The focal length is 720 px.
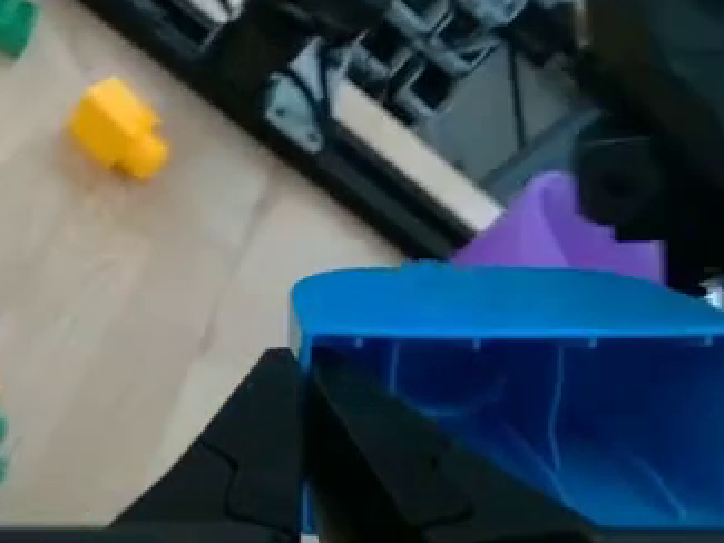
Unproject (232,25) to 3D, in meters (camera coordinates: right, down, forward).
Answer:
(-0.090, -0.170, 0.487)

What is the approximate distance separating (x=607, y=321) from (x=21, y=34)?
0.393m

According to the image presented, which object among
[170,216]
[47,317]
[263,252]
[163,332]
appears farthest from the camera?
[263,252]

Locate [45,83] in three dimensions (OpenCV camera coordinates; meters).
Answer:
(-0.190, -0.114, 0.406)

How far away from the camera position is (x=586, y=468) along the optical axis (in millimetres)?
125

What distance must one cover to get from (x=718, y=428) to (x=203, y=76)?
44.8 cm

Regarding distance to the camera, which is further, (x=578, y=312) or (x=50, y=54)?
(x=50, y=54)

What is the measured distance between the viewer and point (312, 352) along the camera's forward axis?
0.323 feet

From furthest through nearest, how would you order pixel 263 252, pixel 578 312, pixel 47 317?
pixel 263 252, pixel 47 317, pixel 578 312

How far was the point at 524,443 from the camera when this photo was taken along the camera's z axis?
126 mm

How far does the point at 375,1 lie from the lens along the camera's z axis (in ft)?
1.507

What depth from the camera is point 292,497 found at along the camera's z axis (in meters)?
0.063

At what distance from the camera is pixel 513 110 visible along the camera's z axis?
11.886 ft

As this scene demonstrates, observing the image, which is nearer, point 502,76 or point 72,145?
point 72,145

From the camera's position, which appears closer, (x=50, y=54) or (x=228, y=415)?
(x=228, y=415)

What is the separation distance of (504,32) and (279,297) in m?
1.776

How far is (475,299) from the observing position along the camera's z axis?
0.116 metres

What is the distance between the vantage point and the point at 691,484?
122mm

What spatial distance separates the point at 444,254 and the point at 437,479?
52.2cm

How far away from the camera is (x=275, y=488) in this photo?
0.064 meters

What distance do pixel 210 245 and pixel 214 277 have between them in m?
0.023

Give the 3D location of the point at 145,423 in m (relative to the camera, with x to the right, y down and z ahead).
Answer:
(-0.102, 0.072, 0.330)

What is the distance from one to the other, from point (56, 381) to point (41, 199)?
0.348ft
